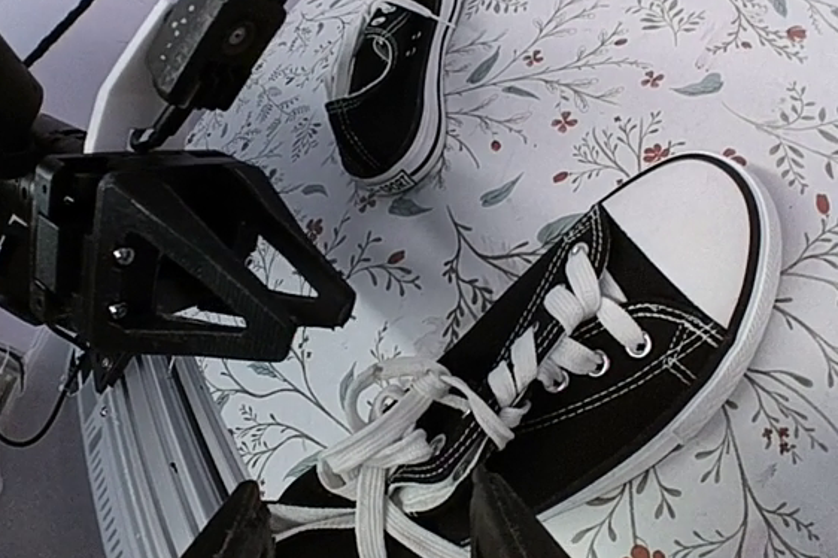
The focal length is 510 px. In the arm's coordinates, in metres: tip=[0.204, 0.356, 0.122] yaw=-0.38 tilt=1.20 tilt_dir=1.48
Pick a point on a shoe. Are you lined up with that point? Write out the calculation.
Shoe: pixel (634, 324)
Where the gripper would land if lowered vertically: (551, 520)
Error right in the picture ≈ 0.052 m
Error up in the picture ≈ 0.052 m
Picture right, in the arm's axes = (cos(yaw), sin(yaw)) = (cos(-0.38), sin(-0.38)) = (0.929, -0.371)
Picture up, in the arm's axes = (-sin(yaw), cos(yaw)) = (0.371, 0.929)
Move = error right × picture right + error up × picture up = 0.052 × (0.929, -0.371) + 0.052 × (0.371, 0.929) = (0.068, 0.029) m
New position = tip + move = (0.204, 0.356) + (0.068, 0.029) = (0.272, 0.385) m
Length of the move = √(0.068² + 0.029²) = 0.074 m
Lined up (within 0.02 m)? 0.074 ≥ 0.02, so no
